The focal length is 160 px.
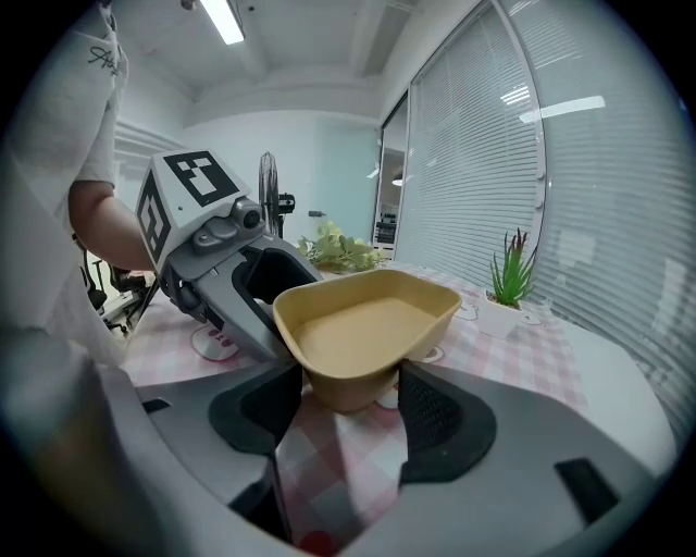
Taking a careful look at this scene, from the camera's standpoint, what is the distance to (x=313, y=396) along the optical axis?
103mm

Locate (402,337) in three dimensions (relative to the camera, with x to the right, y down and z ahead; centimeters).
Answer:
(4.7, 5.2, 14.0)

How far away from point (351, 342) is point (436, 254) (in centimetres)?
92.7

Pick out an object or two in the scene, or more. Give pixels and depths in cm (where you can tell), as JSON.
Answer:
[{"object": "container", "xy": [364, 327], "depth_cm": 16.0}, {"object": "small potted plant", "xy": [510, 284]}]

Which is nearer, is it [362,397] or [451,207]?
[362,397]

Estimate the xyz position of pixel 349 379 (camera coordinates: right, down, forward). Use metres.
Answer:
(-0.001, 0.048, 0.072)

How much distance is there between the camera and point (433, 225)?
3.008 ft

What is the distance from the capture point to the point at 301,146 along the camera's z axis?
1.706 meters

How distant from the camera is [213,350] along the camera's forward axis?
4.91 inches

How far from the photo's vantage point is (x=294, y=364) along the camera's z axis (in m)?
0.082

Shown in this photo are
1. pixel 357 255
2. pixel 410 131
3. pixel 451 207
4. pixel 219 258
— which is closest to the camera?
pixel 219 258

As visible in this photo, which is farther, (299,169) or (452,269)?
(299,169)

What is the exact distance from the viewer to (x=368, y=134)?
176.5cm

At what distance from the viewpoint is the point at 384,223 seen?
7.190 ft

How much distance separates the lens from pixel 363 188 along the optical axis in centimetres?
201.5

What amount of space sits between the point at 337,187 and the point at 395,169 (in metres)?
0.830

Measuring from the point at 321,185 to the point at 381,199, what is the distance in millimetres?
815

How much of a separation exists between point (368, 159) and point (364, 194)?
1.579 feet
